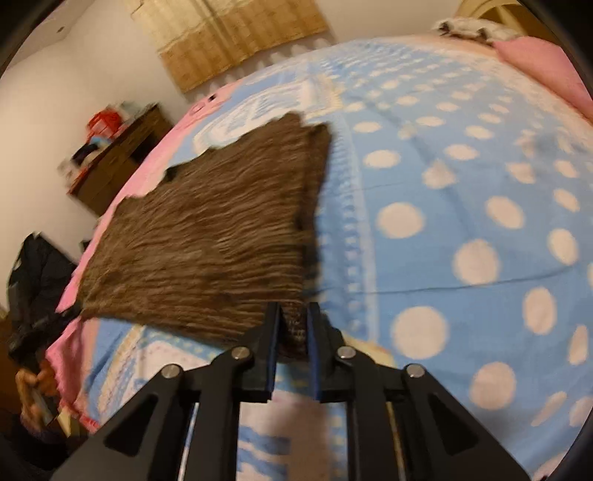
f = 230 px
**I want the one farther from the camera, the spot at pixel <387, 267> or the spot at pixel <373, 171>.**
spot at pixel <373, 171>

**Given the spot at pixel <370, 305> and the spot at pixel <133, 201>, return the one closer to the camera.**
spot at pixel <370, 305>

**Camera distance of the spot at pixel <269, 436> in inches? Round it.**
4

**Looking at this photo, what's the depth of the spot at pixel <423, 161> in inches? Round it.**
6

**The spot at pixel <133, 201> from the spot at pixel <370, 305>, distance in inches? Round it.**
17

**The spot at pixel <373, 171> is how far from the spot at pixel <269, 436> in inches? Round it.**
8

